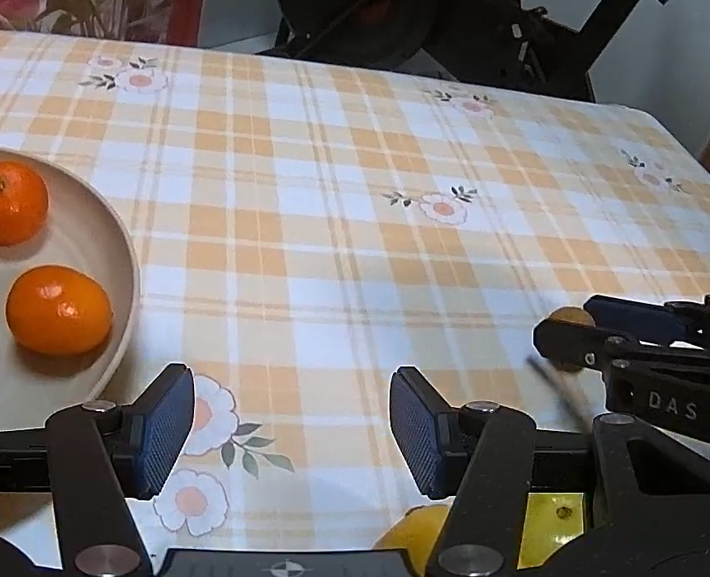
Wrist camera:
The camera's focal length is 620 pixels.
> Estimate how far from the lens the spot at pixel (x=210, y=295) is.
Maybe 11.1 in.
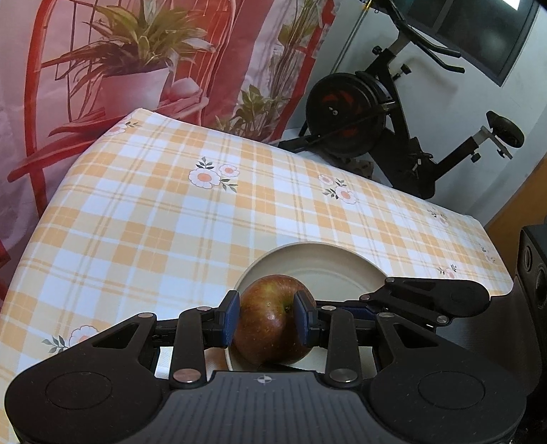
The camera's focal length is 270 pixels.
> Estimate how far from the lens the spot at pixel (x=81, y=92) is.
Maybe 11.4 in.
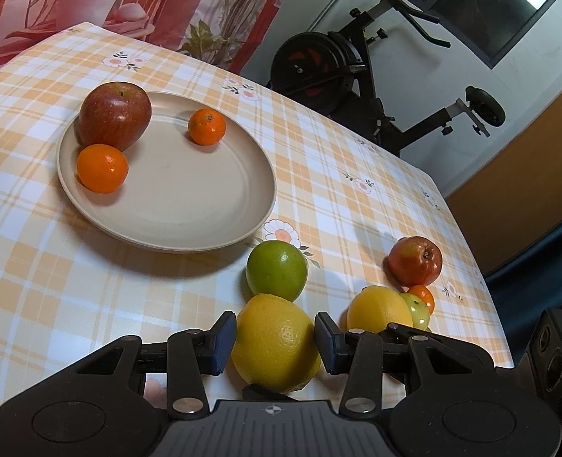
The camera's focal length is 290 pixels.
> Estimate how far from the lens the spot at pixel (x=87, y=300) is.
Maybe 6.0 in.
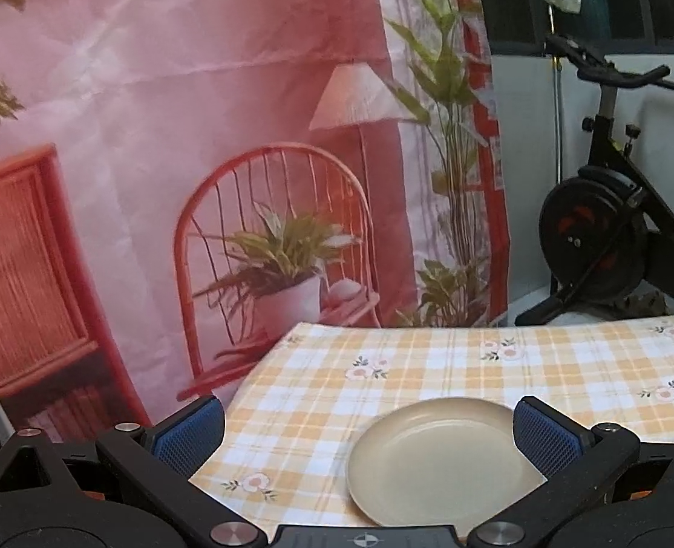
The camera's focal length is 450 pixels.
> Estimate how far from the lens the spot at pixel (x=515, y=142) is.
Maybe 62.6 in.
